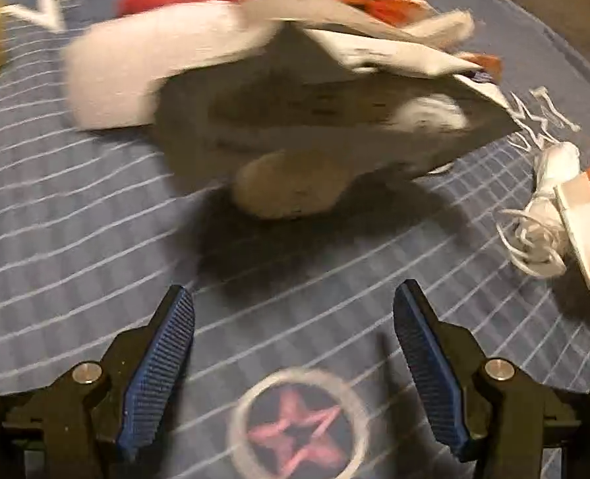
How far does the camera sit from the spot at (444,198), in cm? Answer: It's roughly 17.6 centimeters from the lens.
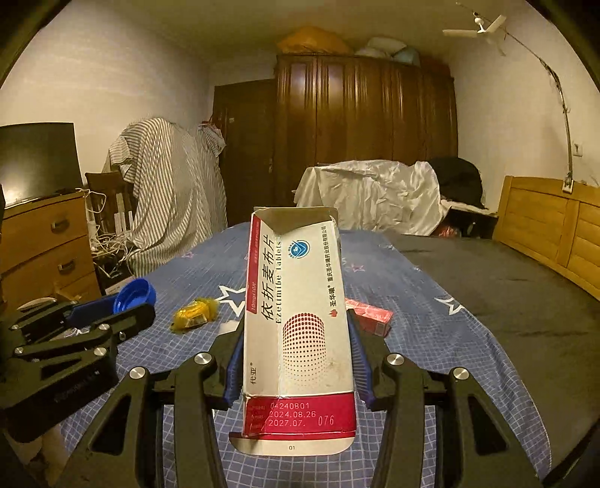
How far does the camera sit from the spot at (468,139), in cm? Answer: It's roughly 159.3 centimeters from the lens.
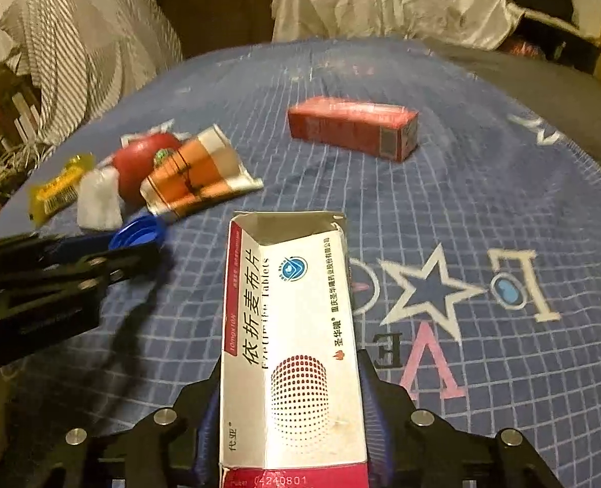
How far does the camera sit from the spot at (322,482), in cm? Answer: It's roughly 7.6 centimeters from the lens.
